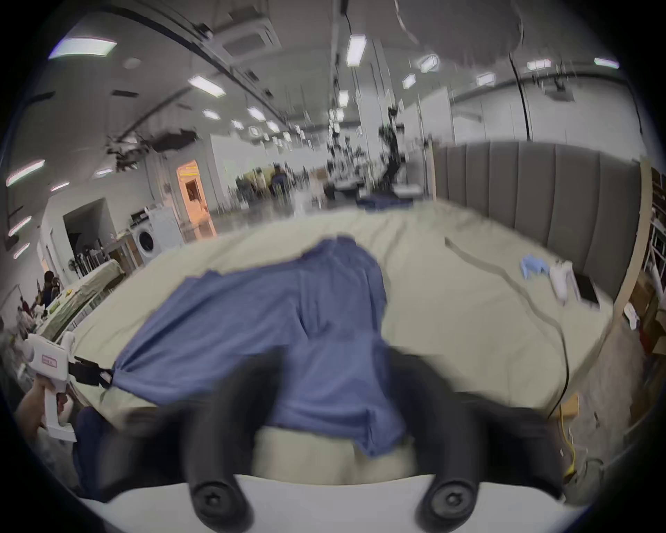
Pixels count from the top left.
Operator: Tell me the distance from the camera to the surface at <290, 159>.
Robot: 6.68 meters
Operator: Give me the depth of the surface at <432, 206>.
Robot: 0.94 meters
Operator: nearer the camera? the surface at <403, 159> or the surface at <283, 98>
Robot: The surface at <403, 159>
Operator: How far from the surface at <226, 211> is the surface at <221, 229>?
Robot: 3.04 meters
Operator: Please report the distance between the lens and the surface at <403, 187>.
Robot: 2.61 meters
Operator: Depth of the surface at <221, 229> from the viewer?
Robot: 3.88 meters
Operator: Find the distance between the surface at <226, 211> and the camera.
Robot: 6.32 meters
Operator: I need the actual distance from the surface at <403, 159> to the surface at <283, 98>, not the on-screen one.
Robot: 6.69 meters
